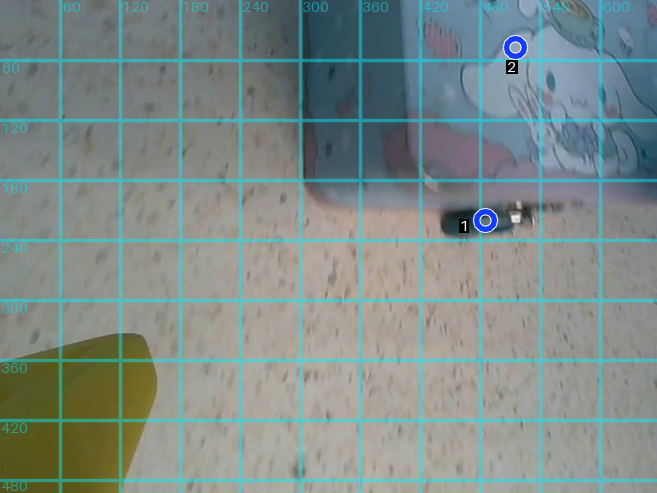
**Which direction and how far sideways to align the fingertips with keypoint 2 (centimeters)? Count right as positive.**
3.8

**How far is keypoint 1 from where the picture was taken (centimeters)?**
23.9

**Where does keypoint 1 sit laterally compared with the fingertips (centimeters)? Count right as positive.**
3.2

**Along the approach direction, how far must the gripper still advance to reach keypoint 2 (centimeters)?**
13.2

